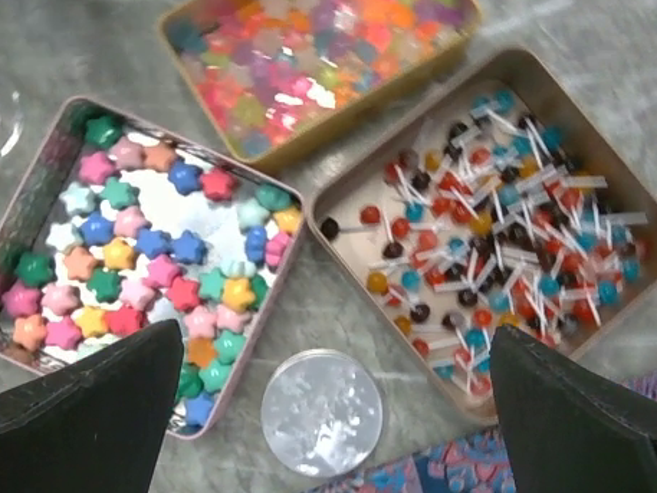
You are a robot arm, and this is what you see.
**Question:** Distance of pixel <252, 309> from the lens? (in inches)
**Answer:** around 15.6 inches

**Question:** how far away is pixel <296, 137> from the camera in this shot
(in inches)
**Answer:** around 14.4 inches

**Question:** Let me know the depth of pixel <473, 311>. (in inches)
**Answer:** around 15.5 inches

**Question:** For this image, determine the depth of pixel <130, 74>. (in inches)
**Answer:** around 16.6 inches

